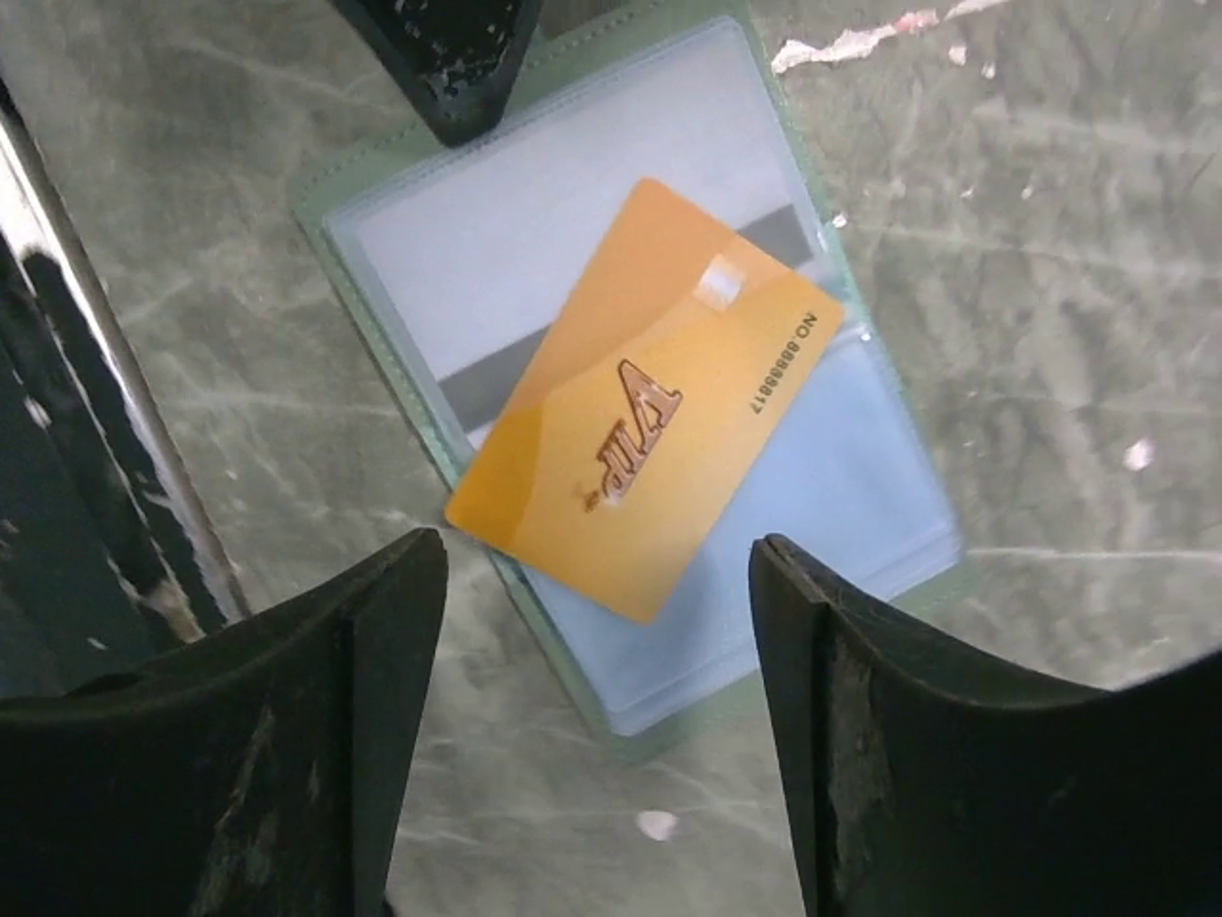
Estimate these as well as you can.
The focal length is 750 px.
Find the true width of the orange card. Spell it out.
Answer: five centimetres
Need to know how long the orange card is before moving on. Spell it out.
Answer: nine centimetres
